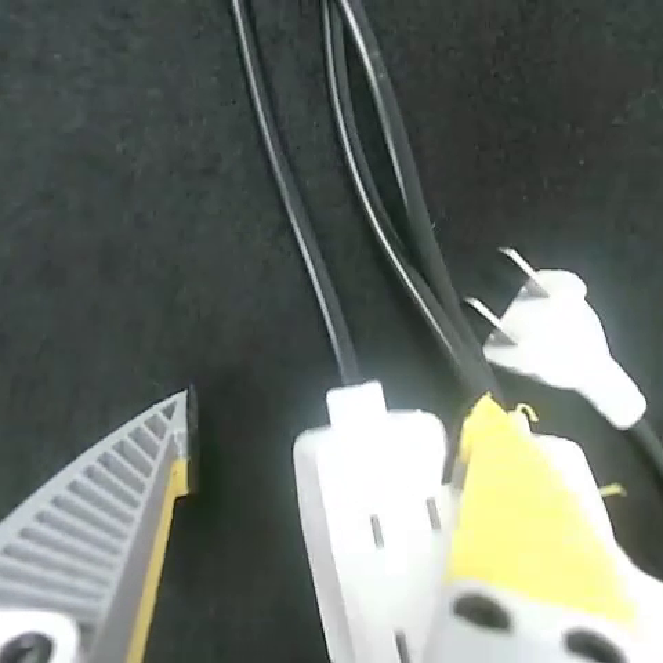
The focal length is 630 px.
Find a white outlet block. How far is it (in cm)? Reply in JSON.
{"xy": [370, 513], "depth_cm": 10.3}
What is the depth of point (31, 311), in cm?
11.6
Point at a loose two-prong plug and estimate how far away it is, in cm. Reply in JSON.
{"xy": [554, 339], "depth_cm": 12.6}
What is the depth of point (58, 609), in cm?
7.8
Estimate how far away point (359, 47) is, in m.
0.12
